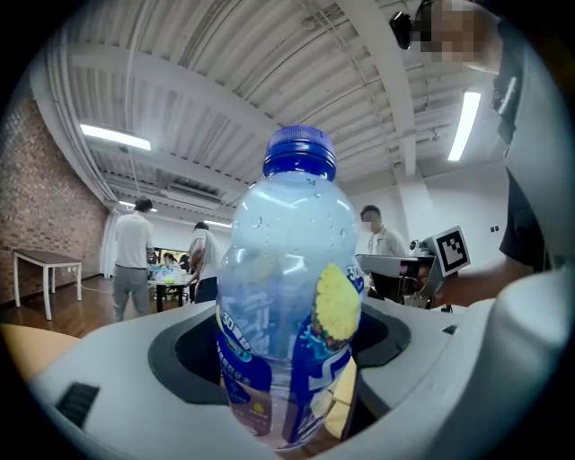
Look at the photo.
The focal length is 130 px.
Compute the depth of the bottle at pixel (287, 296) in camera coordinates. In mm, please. approx. 45mm
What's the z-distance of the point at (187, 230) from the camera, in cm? approx. 418.9cm
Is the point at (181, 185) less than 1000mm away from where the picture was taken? no
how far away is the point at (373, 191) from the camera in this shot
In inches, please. approx. 102.0in
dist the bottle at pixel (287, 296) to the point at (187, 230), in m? approx. 5.424m
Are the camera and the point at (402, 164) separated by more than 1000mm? yes
